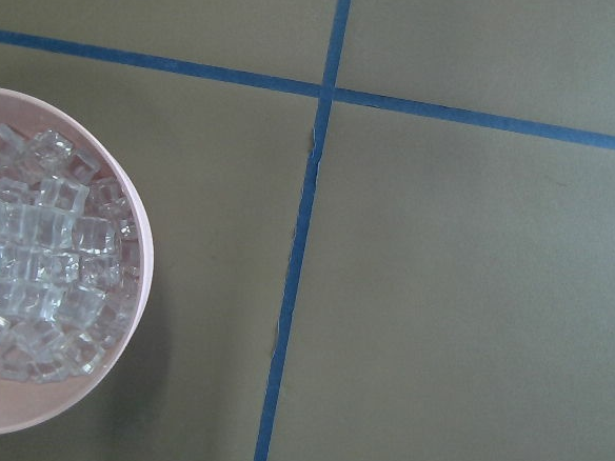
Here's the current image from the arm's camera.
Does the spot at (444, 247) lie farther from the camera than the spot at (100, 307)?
yes
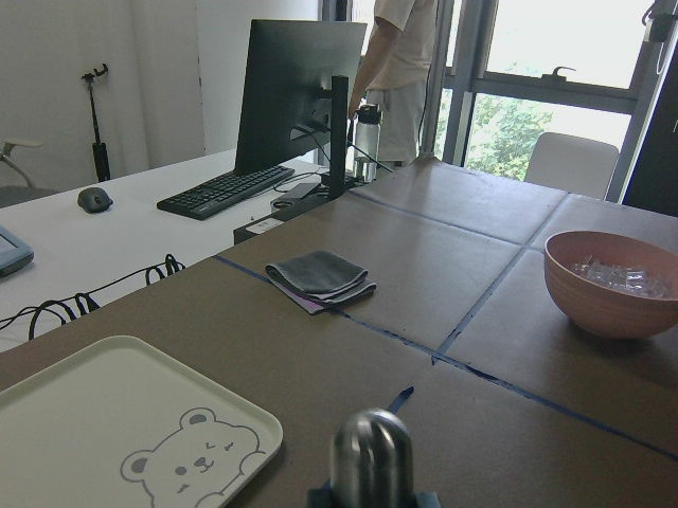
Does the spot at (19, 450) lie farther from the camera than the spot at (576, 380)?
no
